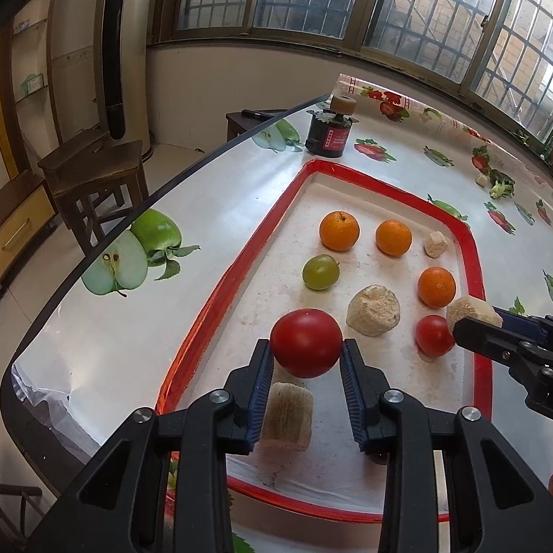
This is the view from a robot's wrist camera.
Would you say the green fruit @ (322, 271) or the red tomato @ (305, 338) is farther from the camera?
green fruit
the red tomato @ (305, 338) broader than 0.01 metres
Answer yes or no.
yes
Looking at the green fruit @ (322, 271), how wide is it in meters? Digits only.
0.028
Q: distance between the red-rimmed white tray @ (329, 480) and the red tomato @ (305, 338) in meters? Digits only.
0.099
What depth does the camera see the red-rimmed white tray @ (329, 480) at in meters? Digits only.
0.123
